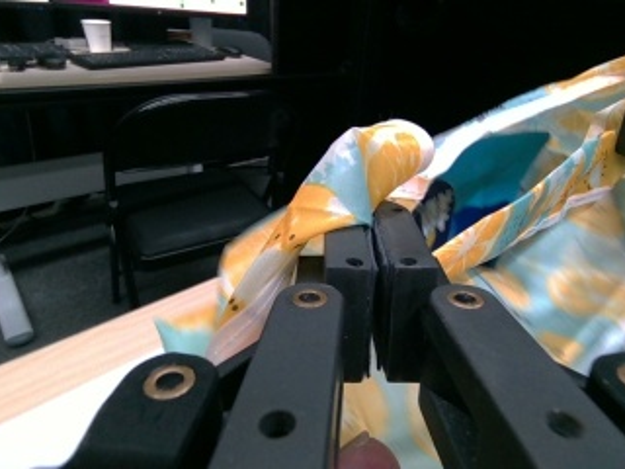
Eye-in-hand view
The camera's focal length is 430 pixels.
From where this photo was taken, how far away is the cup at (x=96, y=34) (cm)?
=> 127.1cm
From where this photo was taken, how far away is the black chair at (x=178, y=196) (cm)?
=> 120.5cm
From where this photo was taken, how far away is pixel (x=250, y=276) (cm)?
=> 10.7cm
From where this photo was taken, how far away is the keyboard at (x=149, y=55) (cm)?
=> 129.5cm
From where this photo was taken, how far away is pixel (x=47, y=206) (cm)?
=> 190.1cm
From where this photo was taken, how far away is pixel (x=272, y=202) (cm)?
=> 126.0cm
